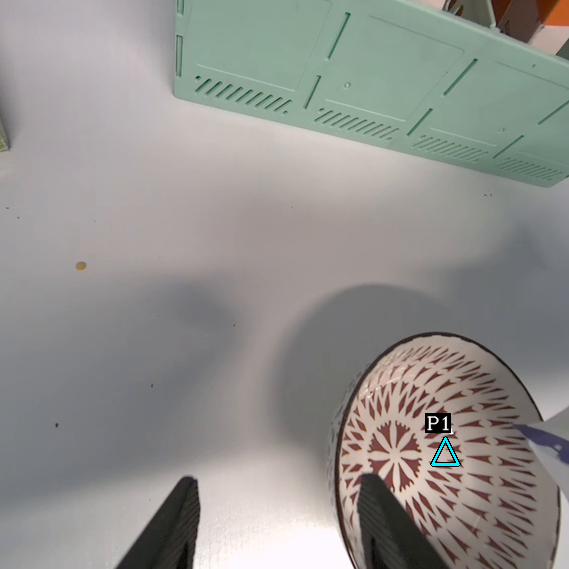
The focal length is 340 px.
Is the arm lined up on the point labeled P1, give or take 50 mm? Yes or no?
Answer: no
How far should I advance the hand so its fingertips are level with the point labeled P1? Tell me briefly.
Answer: 69 mm in the pointing direction.
